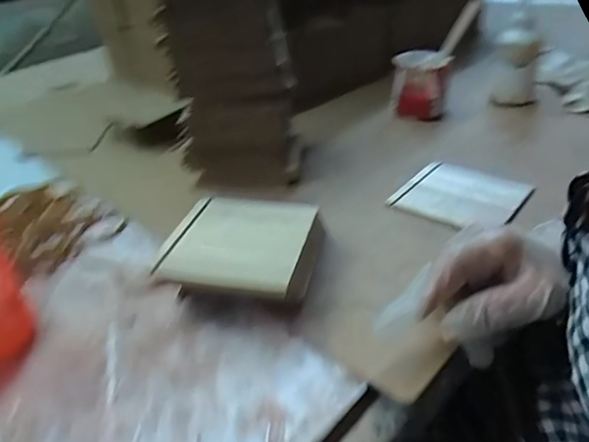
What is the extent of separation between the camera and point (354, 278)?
369mm

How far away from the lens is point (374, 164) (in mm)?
552

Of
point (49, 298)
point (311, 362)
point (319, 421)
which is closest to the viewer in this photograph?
point (319, 421)

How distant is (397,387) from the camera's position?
27.5 centimetres

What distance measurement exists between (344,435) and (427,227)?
21.2 centimetres

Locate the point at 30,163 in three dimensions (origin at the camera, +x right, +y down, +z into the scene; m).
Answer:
(-0.373, -0.081, 0.616)

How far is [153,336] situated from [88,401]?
60mm

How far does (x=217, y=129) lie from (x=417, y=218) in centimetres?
22.2

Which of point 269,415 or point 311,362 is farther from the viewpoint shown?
point 311,362

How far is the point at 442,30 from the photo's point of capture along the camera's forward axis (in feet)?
3.108

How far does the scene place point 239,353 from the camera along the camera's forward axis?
0.308 meters

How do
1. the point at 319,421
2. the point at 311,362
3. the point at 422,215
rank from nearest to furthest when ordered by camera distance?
the point at 319,421 → the point at 311,362 → the point at 422,215

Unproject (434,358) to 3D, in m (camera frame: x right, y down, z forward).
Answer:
(0.091, 0.090, 0.292)

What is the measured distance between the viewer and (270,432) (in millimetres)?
257

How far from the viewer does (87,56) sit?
1065 millimetres

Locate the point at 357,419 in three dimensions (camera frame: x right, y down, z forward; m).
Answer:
(0.039, 0.123, 0.273)

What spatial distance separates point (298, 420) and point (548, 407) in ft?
0.667

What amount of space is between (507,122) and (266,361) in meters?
0.477

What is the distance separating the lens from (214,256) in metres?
0.326

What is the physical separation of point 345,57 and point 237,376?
1.990 ft

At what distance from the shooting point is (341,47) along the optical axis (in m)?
0.732

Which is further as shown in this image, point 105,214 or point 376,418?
point 105,214

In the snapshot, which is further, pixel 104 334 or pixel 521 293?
pixel 104 334
